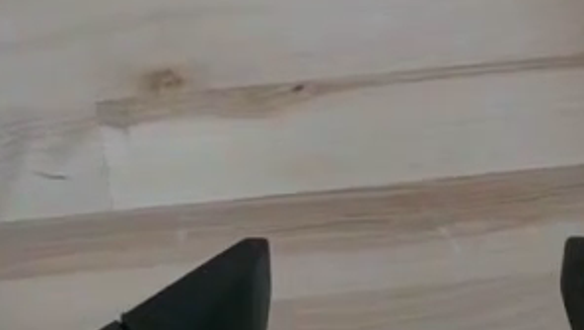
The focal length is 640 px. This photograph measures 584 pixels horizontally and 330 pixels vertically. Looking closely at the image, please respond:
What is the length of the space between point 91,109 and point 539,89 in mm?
190

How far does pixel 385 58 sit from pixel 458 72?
0.031 m

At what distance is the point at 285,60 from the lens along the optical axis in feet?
0.886

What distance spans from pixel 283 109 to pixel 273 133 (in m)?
0.011

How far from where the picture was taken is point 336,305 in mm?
281

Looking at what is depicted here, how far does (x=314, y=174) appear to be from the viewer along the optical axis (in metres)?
0.275

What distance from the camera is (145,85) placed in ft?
0.908

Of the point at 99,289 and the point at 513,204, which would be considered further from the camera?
the point at 99,289

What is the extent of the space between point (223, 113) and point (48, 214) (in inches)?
3.47

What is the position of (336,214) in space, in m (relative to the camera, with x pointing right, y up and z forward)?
(0.020, -0.021, 0.276)

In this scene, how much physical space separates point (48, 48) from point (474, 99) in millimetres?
180

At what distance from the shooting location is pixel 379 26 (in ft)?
0.868

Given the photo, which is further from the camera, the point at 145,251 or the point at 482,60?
the point at 145,251

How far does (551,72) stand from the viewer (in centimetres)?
26.0

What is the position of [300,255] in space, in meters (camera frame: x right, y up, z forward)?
(0.005, -0.039, 0.280)

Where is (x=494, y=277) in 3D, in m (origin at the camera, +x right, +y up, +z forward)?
(0.089, -0.050, 0.273)

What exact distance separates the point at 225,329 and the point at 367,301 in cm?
20.5

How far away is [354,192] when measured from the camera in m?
0.274

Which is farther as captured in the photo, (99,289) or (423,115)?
(99,289)

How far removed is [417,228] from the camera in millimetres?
274

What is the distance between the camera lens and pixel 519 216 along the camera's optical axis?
26.9 cm
